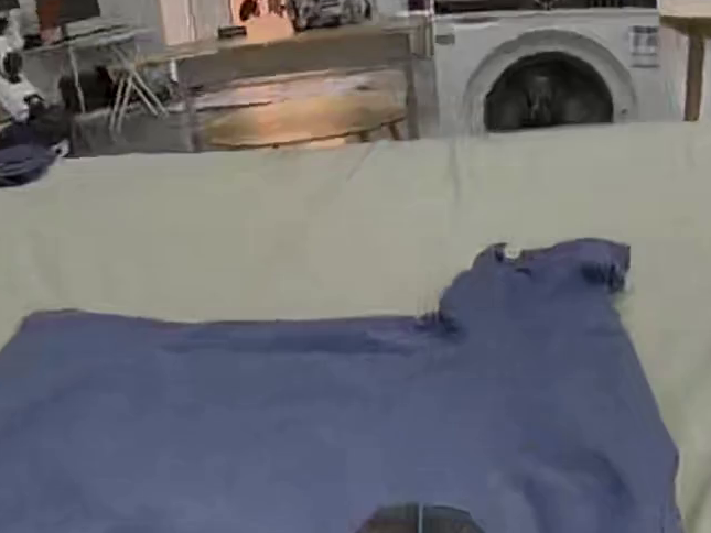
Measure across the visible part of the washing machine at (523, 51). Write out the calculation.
True size ~ 59.3 cm
Endpoints: (434, 59), (660, 40)
Apparent size = sqrt((660 - 434)**2 + (59 - 40)**2) = 227 px
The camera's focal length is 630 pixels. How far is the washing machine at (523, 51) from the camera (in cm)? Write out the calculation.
Depth = focal length * true size / apparent size = 630 * 59.3 / 227 = 164.6 cm
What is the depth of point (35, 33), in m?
4.991
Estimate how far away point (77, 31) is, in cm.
526.5
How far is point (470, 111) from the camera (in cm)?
165.9
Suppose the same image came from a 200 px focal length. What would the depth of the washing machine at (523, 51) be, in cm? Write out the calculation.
Depth = focal length * true size / apparent size = 200 * 59.3 / 227 = 52.2 cm
